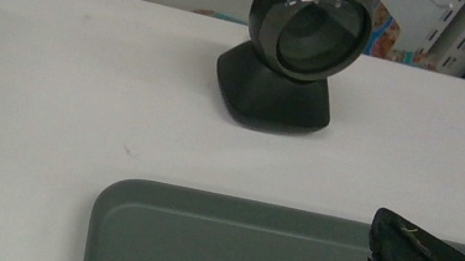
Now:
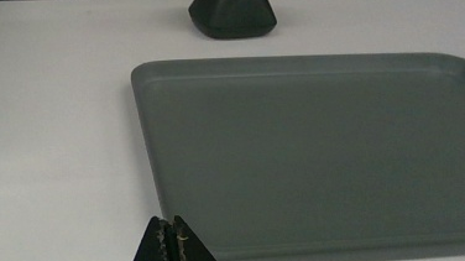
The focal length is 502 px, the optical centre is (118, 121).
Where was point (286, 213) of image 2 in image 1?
out of view
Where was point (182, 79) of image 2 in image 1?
[169, 213]
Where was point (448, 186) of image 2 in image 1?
out of view
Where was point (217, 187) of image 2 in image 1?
out of view
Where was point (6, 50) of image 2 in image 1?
out of view
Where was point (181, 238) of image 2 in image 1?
on the gripper
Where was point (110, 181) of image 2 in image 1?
out of view
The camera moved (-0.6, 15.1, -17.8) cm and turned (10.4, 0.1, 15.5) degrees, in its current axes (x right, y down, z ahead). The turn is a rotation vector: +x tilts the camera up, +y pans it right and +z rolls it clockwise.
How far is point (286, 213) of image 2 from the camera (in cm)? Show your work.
Same point in image 1: out of view, so can't triangulate
Depth ≈ 33.2 cm
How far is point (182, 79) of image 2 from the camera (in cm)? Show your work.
Same point in image 1: (169, 213)
Lens distortion: small
With the camera's turn undone = (169, 213) rotated by (-10.4, -0.1, -15.5) degrees = (207, 292)
Shift in y = 292 - 79 = 213 px
Pixels from centre = 292 - 121 = 171 px
Depth = (focal length × move down - pixels from centre × move ahead) / shift = (502 × 15.1 - 171 × (-17.8)) / 213 = (7580.2 - (-3043.8)) / 213 = 10624 / 213 = 49.9 cm
